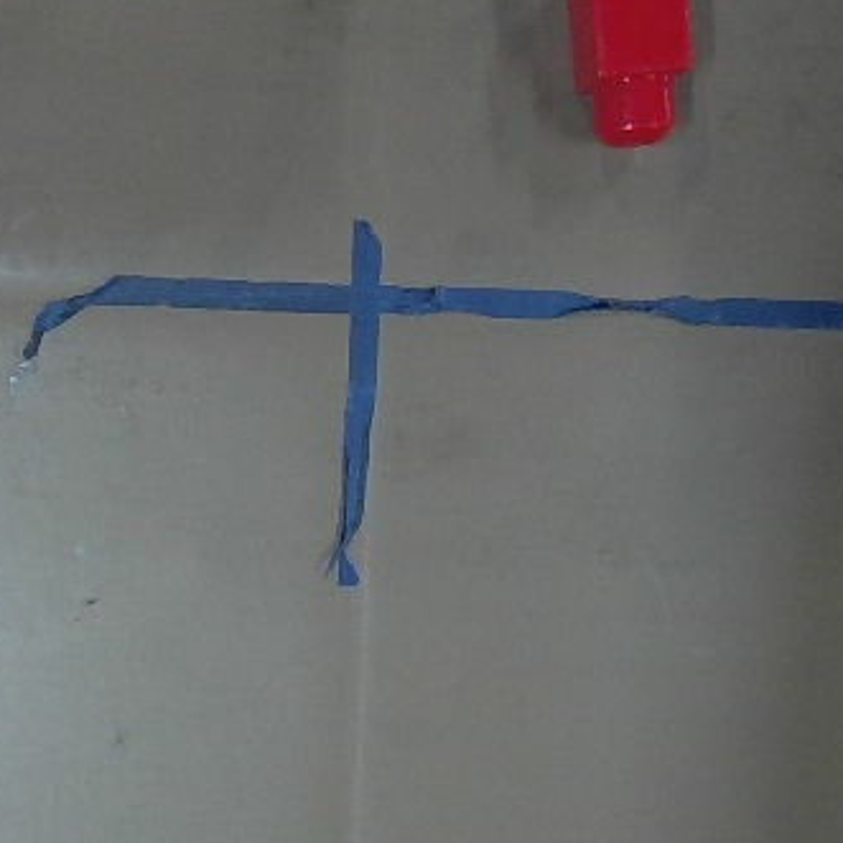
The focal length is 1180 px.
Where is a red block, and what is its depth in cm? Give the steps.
Pixel: (632, 44)
Edge pixels: (573, 51), (692, 44)
Apparent span = sqrt((692 - 573)^2 + (51 - 44)^2) = 119 px
True span: about 3.8 cm
Depth = focal length * true span / apparent span = 1180 * 3.8 / 119 = 37.7 cm
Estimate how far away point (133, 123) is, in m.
0.40
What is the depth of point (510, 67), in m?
0.40
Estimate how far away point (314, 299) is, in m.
0.41
